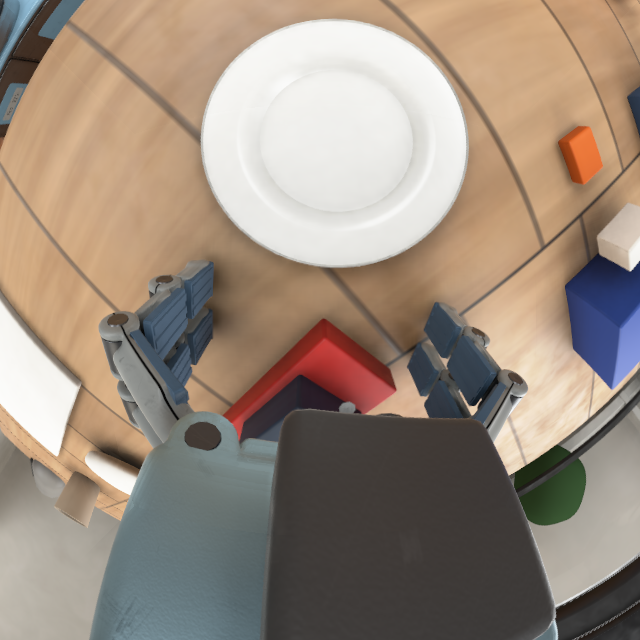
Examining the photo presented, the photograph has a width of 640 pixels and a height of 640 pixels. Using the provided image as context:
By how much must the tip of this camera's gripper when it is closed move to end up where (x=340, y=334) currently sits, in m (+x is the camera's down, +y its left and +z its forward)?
(0.008, -0.011, 0.003)

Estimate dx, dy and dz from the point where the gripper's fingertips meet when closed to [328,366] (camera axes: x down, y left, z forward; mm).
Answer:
(25, -4, -6)

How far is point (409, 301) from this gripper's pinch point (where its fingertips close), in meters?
0.051

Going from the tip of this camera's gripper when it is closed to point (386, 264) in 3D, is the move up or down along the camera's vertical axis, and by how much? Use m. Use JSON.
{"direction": "up", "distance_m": 0.029}

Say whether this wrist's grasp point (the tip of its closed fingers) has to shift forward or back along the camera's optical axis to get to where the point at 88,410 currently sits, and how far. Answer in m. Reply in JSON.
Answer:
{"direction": "forward", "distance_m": 0.056}

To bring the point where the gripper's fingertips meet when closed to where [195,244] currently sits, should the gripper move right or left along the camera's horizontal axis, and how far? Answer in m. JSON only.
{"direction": "left", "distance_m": 0.066}

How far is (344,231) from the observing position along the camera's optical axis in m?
0.119

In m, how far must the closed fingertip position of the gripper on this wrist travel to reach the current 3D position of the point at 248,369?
0.062

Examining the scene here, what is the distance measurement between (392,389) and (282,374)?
65 millimetres

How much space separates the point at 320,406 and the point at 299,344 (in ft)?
0.125

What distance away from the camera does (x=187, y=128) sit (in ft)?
0.329

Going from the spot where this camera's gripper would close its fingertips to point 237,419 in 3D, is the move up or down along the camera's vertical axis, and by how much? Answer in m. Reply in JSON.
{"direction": "down", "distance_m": 0.066}

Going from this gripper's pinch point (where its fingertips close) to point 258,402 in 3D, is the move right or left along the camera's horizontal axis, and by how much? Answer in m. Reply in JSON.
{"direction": "left", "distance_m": 0.038}

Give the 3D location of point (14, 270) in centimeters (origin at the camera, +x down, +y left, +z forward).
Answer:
(-4.2, 26.1, 12.6)

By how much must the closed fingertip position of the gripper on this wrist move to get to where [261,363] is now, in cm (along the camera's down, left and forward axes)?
(2.8, 3.8, 2.1)

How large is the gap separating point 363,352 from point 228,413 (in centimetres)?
10.8

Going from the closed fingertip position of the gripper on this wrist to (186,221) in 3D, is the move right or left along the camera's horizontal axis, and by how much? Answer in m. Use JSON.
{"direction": "left", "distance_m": 0.070}

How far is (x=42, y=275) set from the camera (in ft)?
0.432

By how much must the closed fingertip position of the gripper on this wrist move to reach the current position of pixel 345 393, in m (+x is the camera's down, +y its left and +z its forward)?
(0.043, -0.014, 0.005)

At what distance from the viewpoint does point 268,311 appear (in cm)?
15.2
